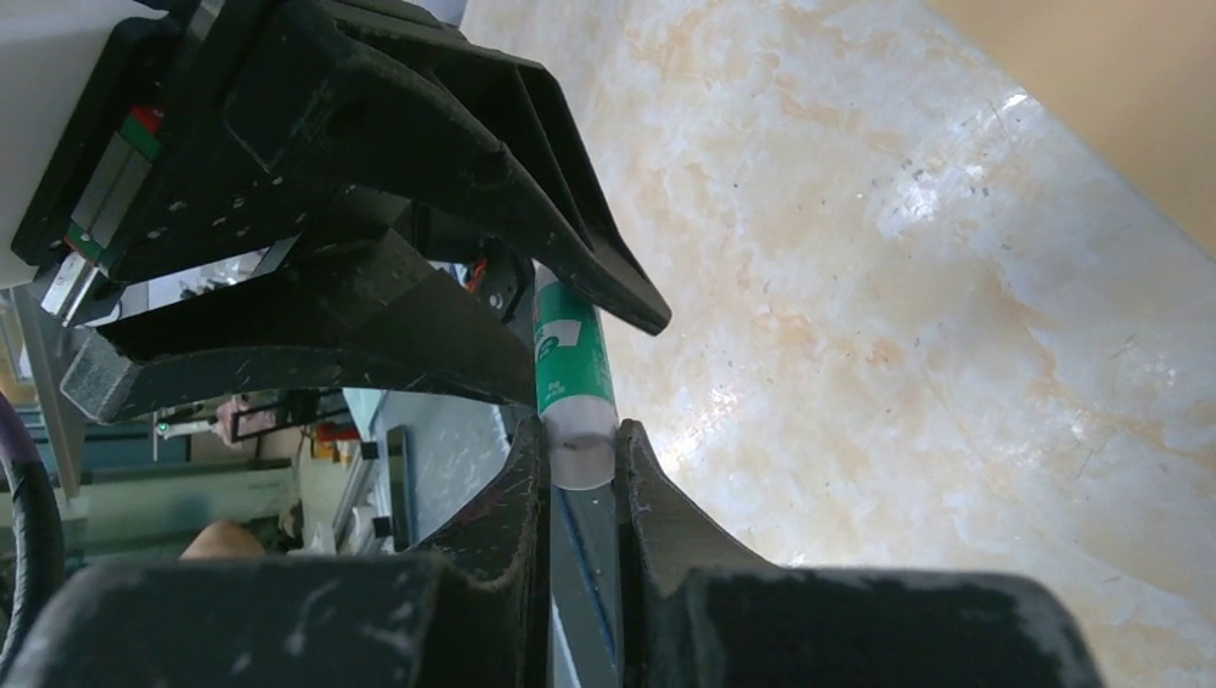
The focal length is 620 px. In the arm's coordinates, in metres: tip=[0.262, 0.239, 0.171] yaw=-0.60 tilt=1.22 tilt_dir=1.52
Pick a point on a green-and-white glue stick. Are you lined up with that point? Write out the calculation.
Green-and-white glue stick: at (575, 400)
Spot straight below the gripper: (930, 416)
Gap right in the picture ≈ 0.005 m (measured in the arm's xy plane; from this camera angle, the point appears left of the landing spot)
Gap up in the picture ≈ 0.008 m
Picture right, in the arm's axes = (cos(yaw), sin(yaw)) = (cos(-0.60), sin(-0.60)) = (0.825, -0.565)
Picture up, in the arm's axes = (-sin(yaw), cos(yaw)) = (0.565, 0.825)
Move = gap right * picture right + gap up * picture up = 0.005 * (0.825, -0.565) + 0.008 * (0.565, 0.825) = (0.009, 0.004) m
Target = tip + move = (0.262, 0.239) + (0.009, 0.004) = (0.271, 0.243) m
Length of the move = sqrt(0.009^2 + 0.004^2) = 0.010 m
Lined up (within 0.02 m)? 0.010 < 0.02, so yes
